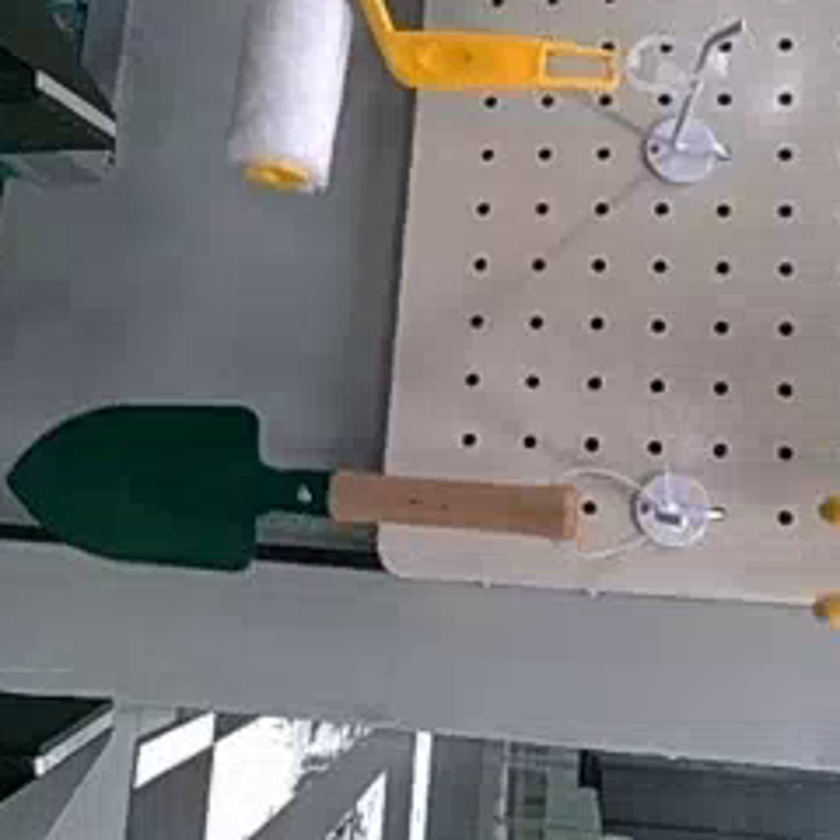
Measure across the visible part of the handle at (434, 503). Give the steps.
True size ≈ 8.7 cm
Opposite edges: (330, 498), (575, 512)
Apparent size = √((575 − 330)² + (512 − 498)²) = 245 px
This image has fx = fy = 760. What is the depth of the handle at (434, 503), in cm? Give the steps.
Distance = focal length × true size ÷ apparent size = 760 × 8.7 ÷ 245 = 27.0 cm
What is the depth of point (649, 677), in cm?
36.3
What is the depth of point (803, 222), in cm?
35.7
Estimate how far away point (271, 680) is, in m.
0.385
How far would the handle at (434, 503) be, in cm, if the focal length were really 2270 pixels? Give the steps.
Distance = focal length × true size ÷ apparent size = 2270 × 8.7 ÷ 245 = 80.6 cm
